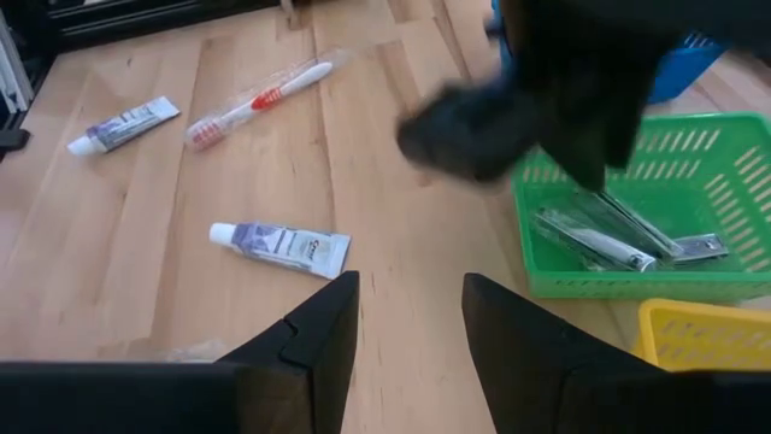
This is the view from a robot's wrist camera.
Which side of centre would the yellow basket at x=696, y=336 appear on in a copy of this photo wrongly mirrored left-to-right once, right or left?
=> left
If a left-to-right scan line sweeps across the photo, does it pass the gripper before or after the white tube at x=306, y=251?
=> after
